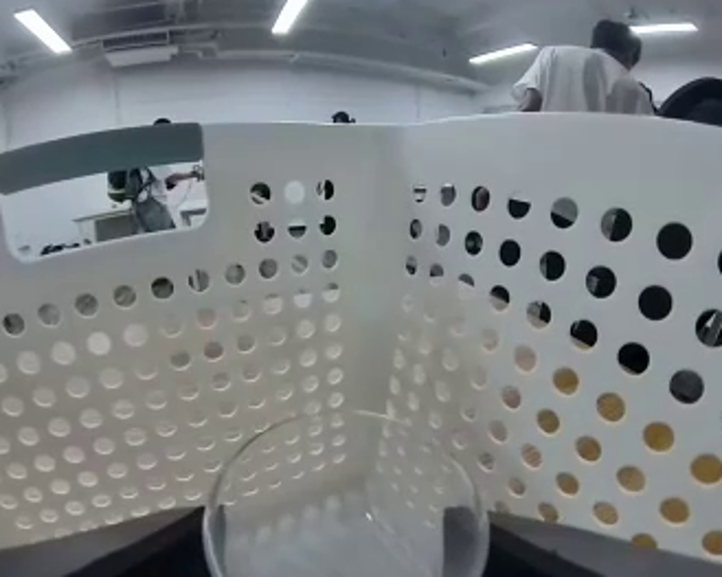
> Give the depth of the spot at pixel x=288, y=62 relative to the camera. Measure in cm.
The camera is 486.9 cm from the spot at pixel x=288, y=62.
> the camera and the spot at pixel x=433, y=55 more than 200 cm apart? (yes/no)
yes
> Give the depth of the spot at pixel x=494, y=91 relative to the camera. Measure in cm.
Its depth is about 592.8 cm.
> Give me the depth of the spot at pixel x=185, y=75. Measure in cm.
430.1 cm.
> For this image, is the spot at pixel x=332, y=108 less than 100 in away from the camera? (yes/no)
no
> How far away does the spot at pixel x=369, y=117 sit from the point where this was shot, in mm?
About 5599 mm.
